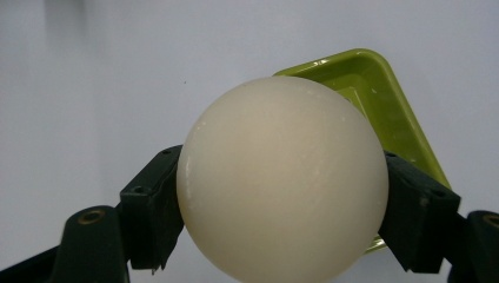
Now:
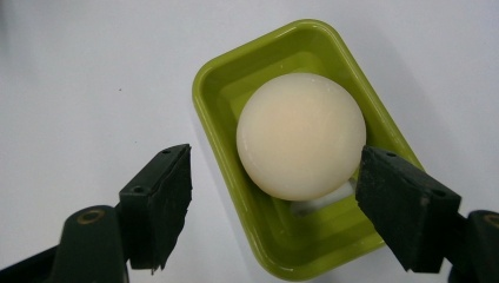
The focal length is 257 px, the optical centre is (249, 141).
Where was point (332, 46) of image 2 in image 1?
[382, 73]
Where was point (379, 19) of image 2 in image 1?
[415, 55]
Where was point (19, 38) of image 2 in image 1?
[97, 25]
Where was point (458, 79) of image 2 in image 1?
[475, 113]
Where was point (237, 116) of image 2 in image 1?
hidden
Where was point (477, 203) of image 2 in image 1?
hidden
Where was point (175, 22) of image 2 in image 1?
[240, 32]
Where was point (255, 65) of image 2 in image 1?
[314, 79]
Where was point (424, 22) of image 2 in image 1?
[452, 63]
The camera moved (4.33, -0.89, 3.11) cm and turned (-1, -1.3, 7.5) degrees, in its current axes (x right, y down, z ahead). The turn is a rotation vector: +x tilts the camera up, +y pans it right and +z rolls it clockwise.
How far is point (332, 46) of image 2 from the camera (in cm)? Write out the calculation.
Match in image 1: (382, 73)
Lens distortion: small
With the camera's turn undone = (382, 73) rotated by (1, 1.3, -7.5) degrees = (380, 50)
Parallax in x = 380 − 332 = 48 px
Pixels from centre = 380 − 249 = 131 px
Depth = (focal length × move right − pixels from centre × move ahead) ÷ parallax = (257 × 4.33 − 131 × 3.11) ÷ 48 = (1112.81 − 407.41) ÷ 48 = 705.4 ÷ 48 = 14.7 cm
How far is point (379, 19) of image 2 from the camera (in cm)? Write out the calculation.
Match in image 1: (415, 55)
Lens distortion: small
With the camera's turn undone = (415, 55) rotated by (1, 1.3, -7.5) degrees = (411, 27)
Parallax in x = 411 − 379 = 32 px
Pixels from centre = 411 − 249 = 162 px
Depth = (focal length × move right − pixels from centre × move ahead) ÷ parallax = (257 × 4.33 − 162 × 3.11) ÷ 32 = (1112.81 − 503.82) ÷ 32 = 608.99 ÷ 32 = 19.0 cm
